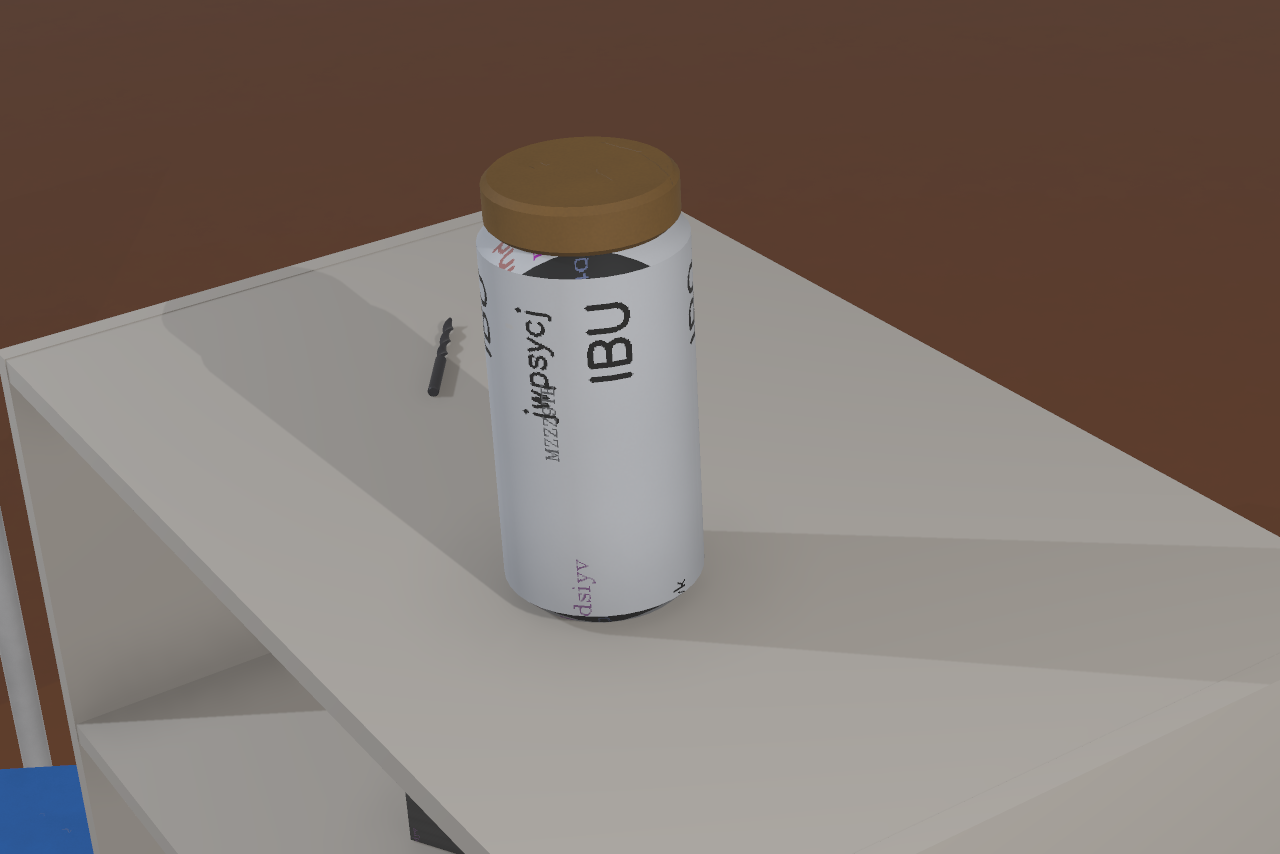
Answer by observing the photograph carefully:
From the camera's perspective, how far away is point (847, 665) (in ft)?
2.299

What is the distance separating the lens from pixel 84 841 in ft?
3.978

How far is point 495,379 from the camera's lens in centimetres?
70.1

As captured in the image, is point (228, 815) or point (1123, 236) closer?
point (228, 815)

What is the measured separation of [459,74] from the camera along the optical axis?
4.461 metres

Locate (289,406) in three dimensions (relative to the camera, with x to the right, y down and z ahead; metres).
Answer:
(-0.127, -0.007, 0.865)

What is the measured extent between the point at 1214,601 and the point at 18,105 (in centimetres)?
398.9

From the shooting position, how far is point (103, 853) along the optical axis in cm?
102.3

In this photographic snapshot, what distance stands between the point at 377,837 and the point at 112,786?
158 mm

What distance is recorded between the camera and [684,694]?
69.1 cm

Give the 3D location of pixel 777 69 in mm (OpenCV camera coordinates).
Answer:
(254, -661, 4402)

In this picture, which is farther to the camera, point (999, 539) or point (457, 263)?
point (457, 263)

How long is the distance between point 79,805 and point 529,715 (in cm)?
62.2

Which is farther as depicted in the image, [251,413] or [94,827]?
[94,827]

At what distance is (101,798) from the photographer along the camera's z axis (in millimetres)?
1012

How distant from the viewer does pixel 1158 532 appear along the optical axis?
29.87 inches

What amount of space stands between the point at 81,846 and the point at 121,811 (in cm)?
20.5
